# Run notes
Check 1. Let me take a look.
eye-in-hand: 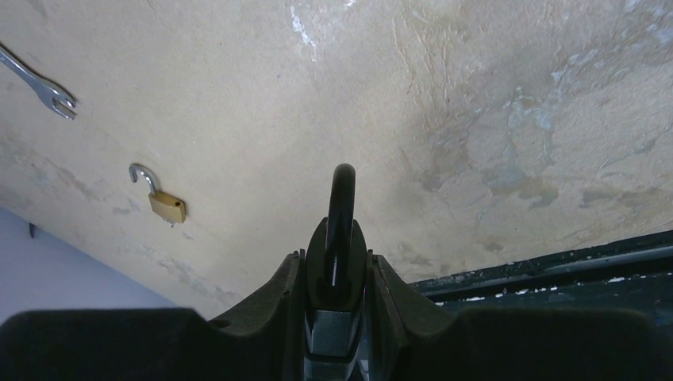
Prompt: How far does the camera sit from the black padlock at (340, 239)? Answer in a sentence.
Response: The range from the camera to the black padlock at (340, 239) is 0.121 meters.

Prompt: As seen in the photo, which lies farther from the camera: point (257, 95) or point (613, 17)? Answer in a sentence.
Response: Ranking point (257, 95) and point (613, 17) by depth, the farther comes out as point (257, 95).

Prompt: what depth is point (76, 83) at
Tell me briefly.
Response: The range from the camera to point (76, 83) is 0.275 meters.

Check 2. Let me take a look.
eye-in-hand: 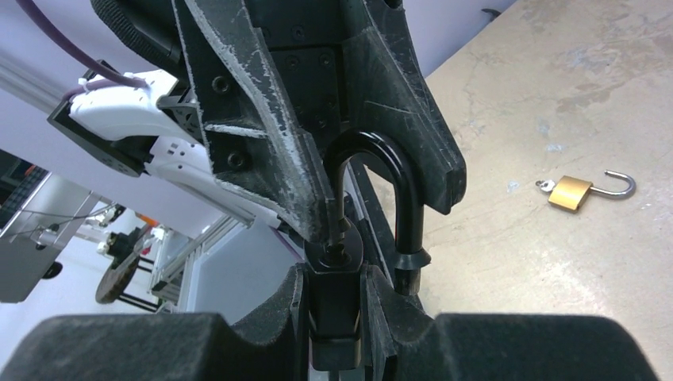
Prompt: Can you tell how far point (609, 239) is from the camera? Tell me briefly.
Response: The photo places point (609, 239) at a depth of 0.347 meters.

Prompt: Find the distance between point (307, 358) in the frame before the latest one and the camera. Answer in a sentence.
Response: The range from the camera to point (307, 358) in the frame before the latest one is 0.139 meters.

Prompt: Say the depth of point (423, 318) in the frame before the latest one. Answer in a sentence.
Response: From the lens, point (423, 318) in the frame before the latest one is about 0.075 meters away.

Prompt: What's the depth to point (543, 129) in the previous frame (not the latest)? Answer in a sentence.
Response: The range from the camera to point (543, 129) in the previous frame (not the latest) is 0.184 meters.

